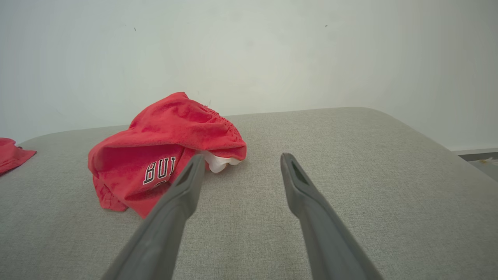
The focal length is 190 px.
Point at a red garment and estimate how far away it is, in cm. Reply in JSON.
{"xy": [139, 160], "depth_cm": 22.6}
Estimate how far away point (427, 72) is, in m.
0.609
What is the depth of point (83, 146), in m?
0.409
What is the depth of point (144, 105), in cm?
69.1
